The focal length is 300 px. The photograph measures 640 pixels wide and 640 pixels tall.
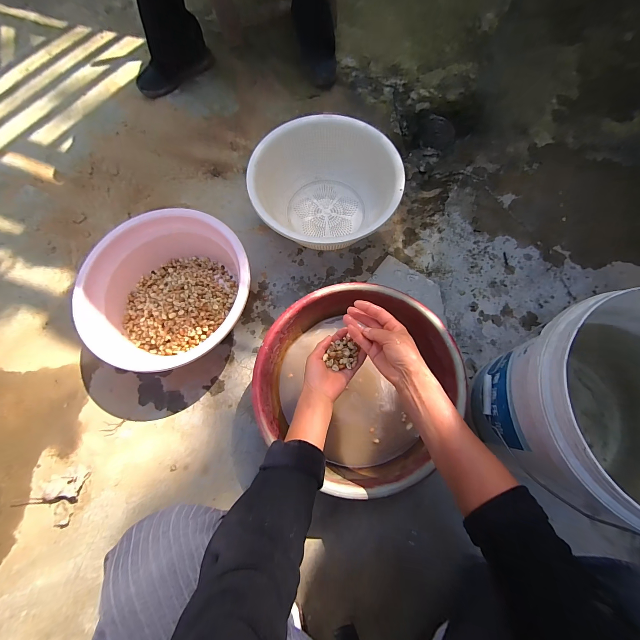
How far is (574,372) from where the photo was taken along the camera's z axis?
564mm

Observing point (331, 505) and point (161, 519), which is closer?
point (161, 519)

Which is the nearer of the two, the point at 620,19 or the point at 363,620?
the point at 363,620

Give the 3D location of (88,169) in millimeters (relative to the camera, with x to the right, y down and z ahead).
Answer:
(-695, -453, 929)

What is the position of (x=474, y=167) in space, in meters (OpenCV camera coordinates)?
(0.459, -0.449, 0.864)

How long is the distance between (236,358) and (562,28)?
1.519 meters

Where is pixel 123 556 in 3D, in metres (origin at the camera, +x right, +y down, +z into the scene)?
(-0.182, 0.221, 0.278)

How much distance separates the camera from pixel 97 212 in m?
0.895

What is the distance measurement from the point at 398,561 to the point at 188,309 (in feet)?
2.263

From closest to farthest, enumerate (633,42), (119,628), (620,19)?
(119,628)
(620,19)
(633,42)

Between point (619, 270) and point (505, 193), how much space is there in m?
0.342

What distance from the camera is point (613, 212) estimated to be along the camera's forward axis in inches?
30.64

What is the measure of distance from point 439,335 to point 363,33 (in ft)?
3.678

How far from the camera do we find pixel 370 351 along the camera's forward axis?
0.462 m

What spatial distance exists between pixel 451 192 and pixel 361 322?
1.968ft

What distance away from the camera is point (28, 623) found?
1.948 feet

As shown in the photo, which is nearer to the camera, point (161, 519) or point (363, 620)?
point (161, 519)

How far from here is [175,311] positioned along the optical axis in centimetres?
68.6

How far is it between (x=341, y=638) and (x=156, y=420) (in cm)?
55.4

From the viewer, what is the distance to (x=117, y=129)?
3.193 feet

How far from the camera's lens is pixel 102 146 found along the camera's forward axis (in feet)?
3.121

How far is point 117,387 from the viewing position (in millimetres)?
738

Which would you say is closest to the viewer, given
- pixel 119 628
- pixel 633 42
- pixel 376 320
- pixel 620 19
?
pixel 119 628
